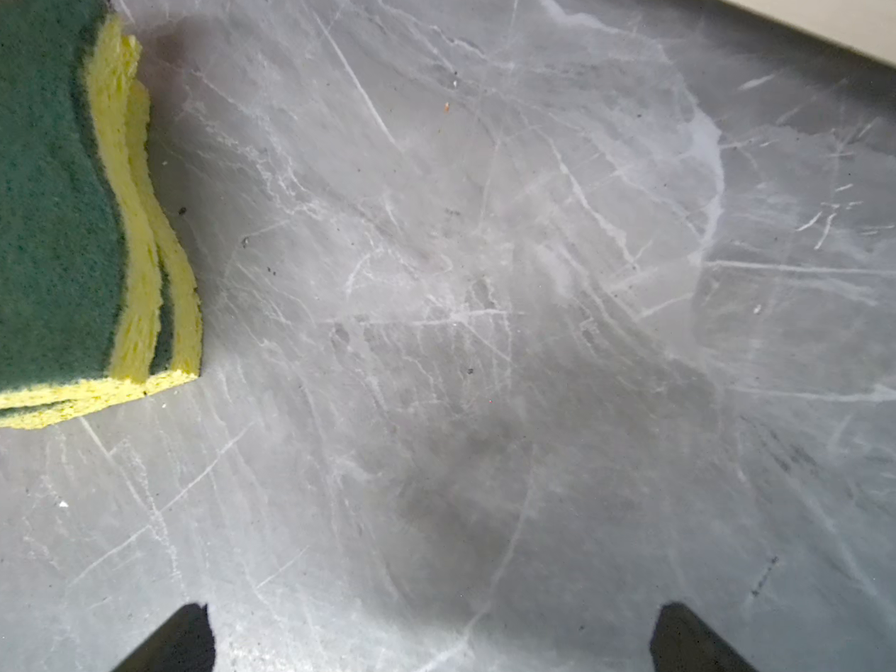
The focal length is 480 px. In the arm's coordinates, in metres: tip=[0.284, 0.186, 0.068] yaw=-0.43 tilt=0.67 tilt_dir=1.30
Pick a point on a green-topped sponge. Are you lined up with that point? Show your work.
Green-topped sponge: pixel (18, 244)
Spot straight below the gripper: (456, 564)
Offset right in the image ≈ -0.110 m
Offset up in the image ≈ 0.083 m
Image right, in the arm's axes = (cos(yaw), sin(yaw)) = (cos(-0.43), sin(-0.43)) = (0.909, -0.417)
Image up, in the arm's axes = (-sin(yaw), cos(yaw)) = (0.417, 0.909)
Move = offset right × image right + offset up × image up = -0.110 × (0.909, -0.417) + 0.083 × (0.417, 0.909) = (-0.065, 0.121) m
Goal = tip + move = (0.284, 0.186) + (-0.065, 0.121) = (0.219, 0.307) m
Length of the move = √((-0.065)² + 0.121²) = 0.137 m
Lined up (within 0.02 m)? 0.137 ≥ 0.02, so no
